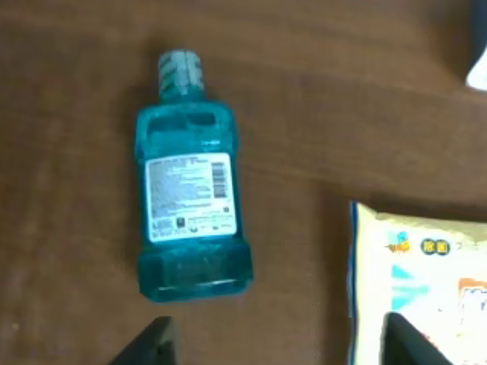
The picture puts the small blue Listerine bottle at <194, 258> at a depth of 13 in.
Tip to tip, the small blue Listerine bottle at <194, 258> measures about 7 in.
